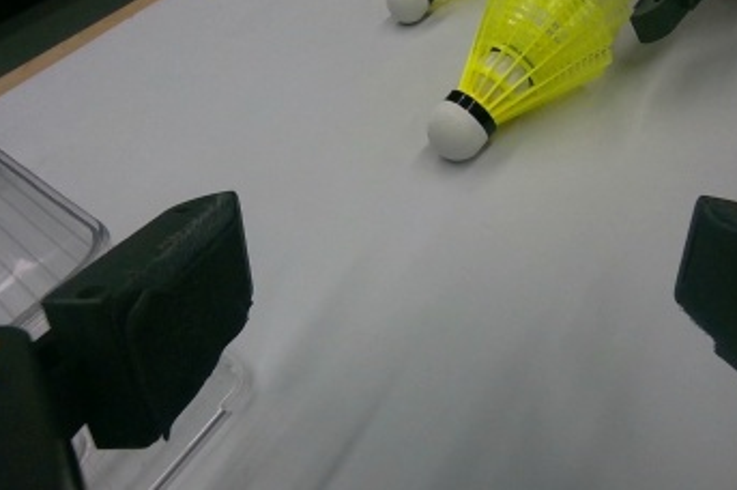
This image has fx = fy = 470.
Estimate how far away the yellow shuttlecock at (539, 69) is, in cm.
22.0
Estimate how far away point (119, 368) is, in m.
0.06
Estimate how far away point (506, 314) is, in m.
0.16
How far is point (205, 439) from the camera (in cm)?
15.0
